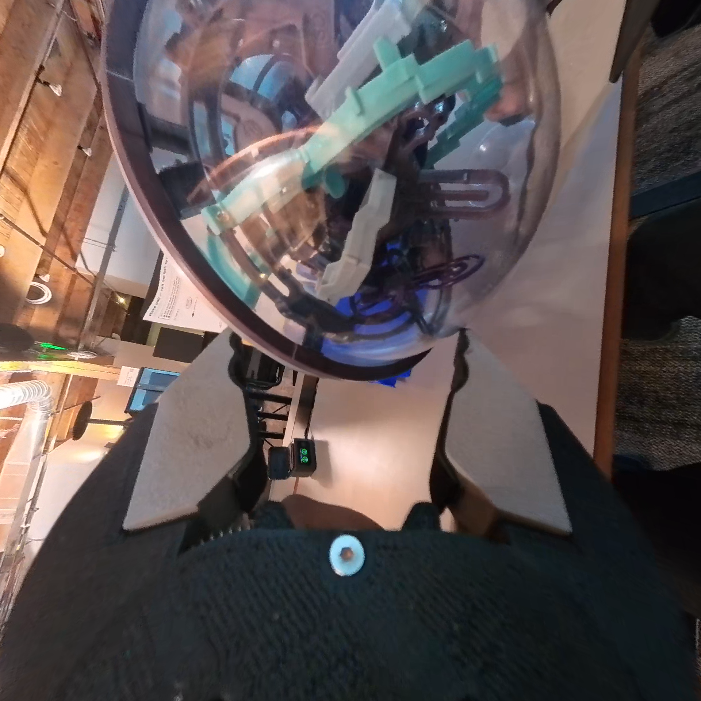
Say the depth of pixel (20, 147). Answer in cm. Its depth is about 363.1cm.
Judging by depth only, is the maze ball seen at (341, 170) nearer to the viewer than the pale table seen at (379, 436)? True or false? true
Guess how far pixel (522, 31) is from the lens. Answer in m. Roughly 0.097m.
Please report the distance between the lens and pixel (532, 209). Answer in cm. 11.4cm.
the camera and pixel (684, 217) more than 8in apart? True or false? true
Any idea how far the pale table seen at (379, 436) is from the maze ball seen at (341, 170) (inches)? approx 17.1in
